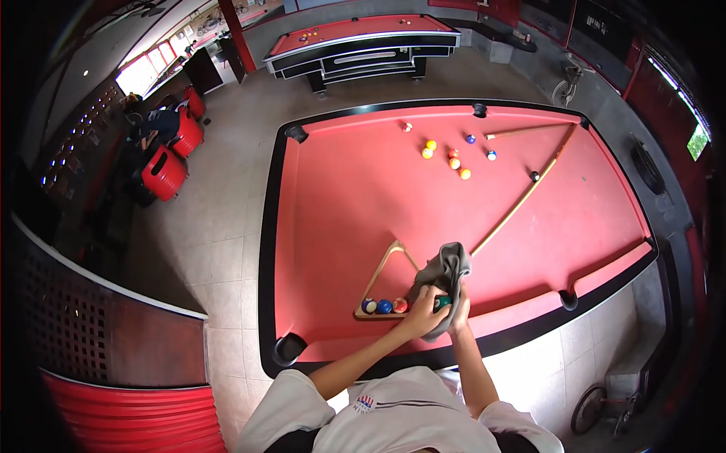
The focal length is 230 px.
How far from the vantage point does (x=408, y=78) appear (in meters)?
2.253

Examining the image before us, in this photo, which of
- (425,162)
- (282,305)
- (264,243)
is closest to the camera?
(282,305)

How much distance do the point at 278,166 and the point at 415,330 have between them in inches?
34.29

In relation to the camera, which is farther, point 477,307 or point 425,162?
point 425,162

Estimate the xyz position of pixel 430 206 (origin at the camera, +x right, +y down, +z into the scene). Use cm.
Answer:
(23.4, -8.6, 83.5)

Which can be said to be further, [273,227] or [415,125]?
[415,125]

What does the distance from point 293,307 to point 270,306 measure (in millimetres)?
85

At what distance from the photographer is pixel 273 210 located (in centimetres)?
85.7

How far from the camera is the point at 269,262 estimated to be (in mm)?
769

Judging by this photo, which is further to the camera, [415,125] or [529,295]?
[415,125]

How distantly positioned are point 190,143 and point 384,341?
333.5cm

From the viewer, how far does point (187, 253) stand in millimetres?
1695

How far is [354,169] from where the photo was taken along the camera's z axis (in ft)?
3.054

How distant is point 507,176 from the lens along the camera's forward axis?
0.840 meters

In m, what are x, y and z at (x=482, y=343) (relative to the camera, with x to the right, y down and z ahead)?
(0.346, 0.341, 0.570)

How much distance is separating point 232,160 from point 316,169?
1857 millimetres

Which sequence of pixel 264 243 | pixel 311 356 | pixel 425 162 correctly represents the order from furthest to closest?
1. pixel 425 162
2. pixel 264 243
3. pixel 311 356

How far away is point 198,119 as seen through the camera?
247.6cm

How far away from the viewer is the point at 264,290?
72.0 cm

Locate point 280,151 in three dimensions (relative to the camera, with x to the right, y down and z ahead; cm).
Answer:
(-40.9, -36.8, 100.5)

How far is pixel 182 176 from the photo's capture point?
214.7 centimetres

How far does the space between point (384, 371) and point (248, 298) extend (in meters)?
1.345

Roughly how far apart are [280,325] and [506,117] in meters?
1.380
